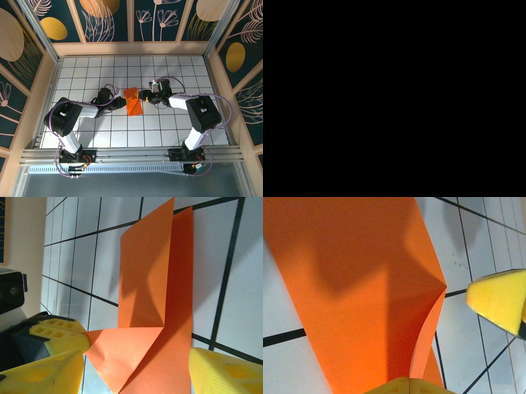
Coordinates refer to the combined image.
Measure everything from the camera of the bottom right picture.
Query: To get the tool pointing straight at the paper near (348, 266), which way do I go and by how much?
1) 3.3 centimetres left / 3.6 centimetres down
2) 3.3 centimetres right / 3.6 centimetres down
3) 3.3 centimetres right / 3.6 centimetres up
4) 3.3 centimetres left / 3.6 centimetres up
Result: 4) 3.3 centimetres left / 3.6 centimetres up
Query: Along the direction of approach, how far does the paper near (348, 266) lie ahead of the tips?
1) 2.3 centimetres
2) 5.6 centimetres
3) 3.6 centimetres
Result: 2) 5.6 centimetres
